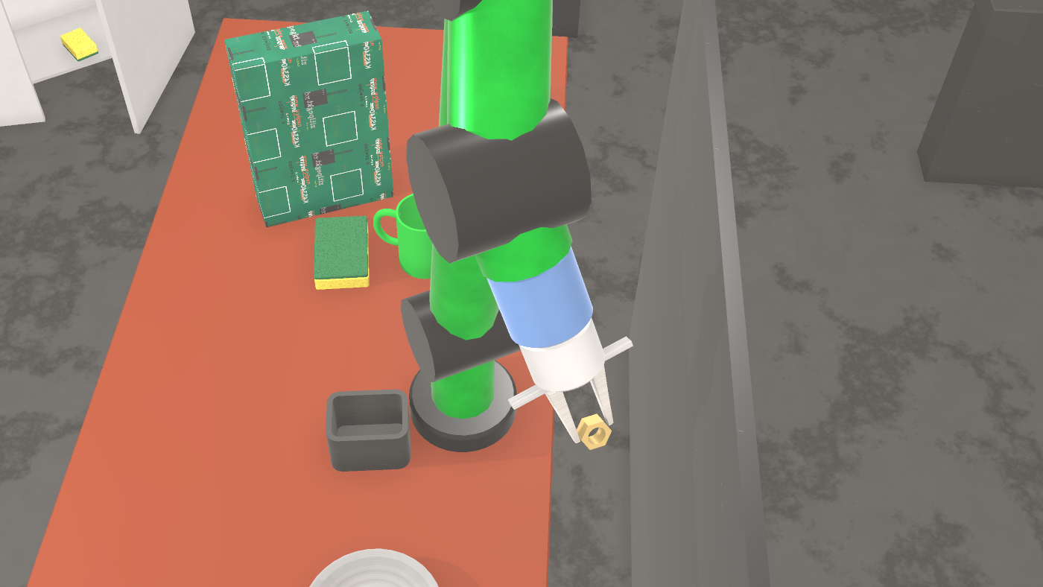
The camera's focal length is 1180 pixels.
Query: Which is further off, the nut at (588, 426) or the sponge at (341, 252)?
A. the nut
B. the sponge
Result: B.
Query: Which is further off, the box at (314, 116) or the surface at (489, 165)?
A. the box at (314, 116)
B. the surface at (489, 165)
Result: A.
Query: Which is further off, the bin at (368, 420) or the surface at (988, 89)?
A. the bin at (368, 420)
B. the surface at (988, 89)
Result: B.
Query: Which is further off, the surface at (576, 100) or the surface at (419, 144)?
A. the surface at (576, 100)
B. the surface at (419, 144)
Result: A.
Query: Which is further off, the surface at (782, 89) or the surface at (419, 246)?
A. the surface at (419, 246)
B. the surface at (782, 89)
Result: B.
